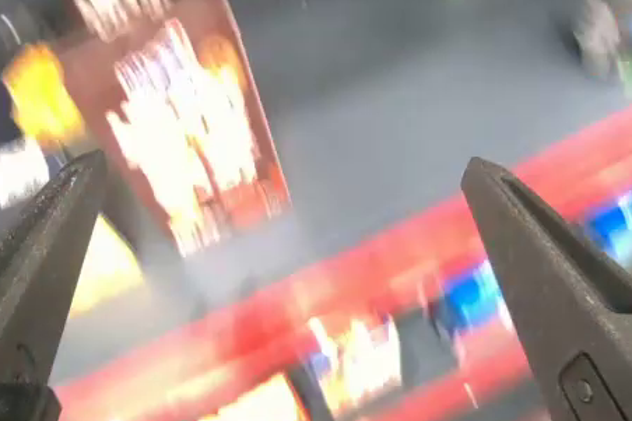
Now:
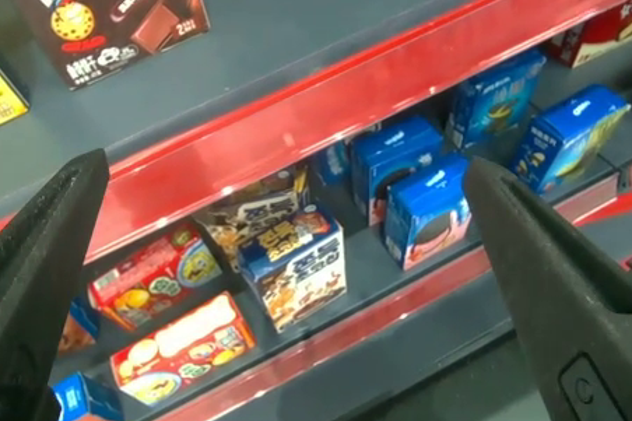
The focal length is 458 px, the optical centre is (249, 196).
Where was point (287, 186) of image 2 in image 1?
hidden
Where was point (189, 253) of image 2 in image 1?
hidden
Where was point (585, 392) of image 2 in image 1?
on the gripper
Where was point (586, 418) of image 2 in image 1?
on the gripper
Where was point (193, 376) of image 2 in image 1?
out of view
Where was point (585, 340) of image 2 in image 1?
on the gripper
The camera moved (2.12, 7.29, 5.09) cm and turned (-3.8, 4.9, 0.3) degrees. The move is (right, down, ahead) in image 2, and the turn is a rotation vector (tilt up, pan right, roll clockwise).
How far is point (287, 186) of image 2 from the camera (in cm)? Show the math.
Match in image 1: hidden, so can't triangulate
Estimated depth ~ 51.9 cm
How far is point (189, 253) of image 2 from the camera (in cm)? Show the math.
Match in image 1: hidden, so can't triangulate
Estimated depth ~ 58.1 cm
